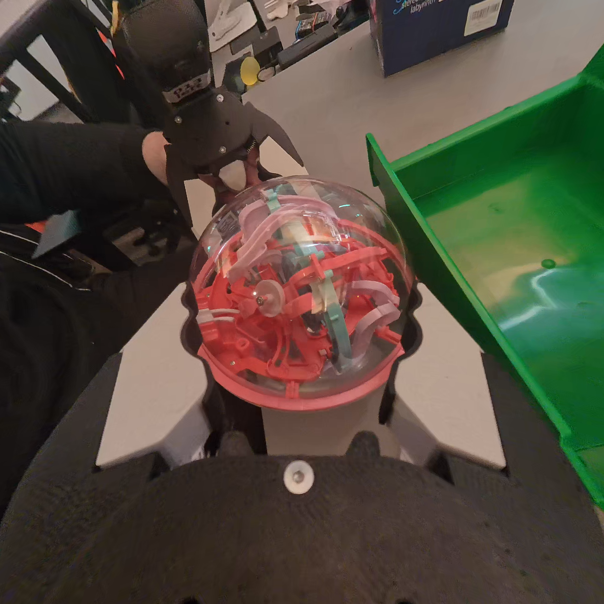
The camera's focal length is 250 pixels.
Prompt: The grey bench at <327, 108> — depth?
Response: Estimated at 43.3 cm.

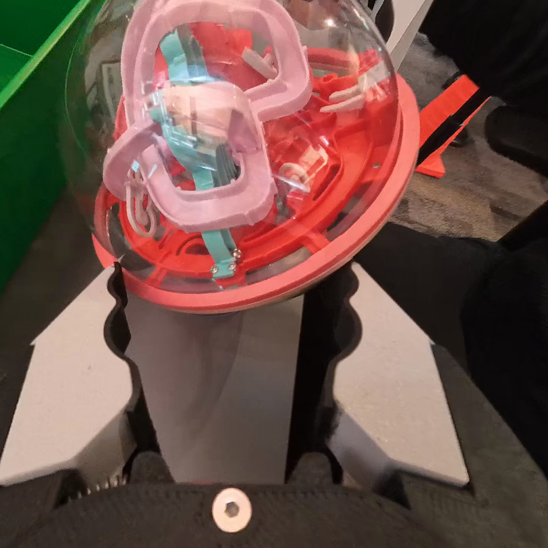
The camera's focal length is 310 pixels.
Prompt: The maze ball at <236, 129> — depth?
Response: Estimated at 9.4 cm.

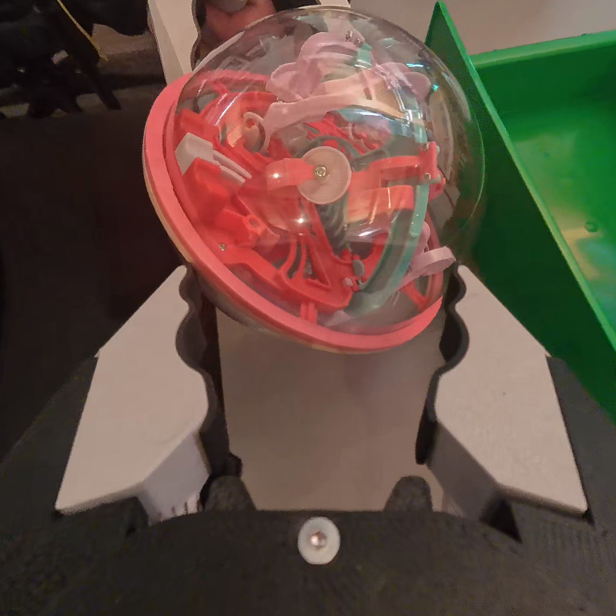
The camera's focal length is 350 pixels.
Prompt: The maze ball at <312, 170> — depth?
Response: Estimated at 12.2 cm.

